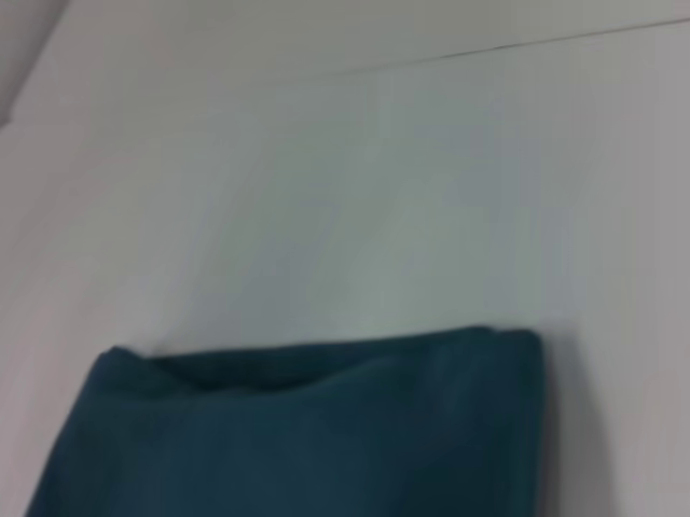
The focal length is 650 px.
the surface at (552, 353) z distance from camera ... 10.6 inches
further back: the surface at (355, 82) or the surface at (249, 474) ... the surface at (355, 82)
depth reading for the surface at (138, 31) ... 25.0 inches
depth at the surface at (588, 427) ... 9.8 inches
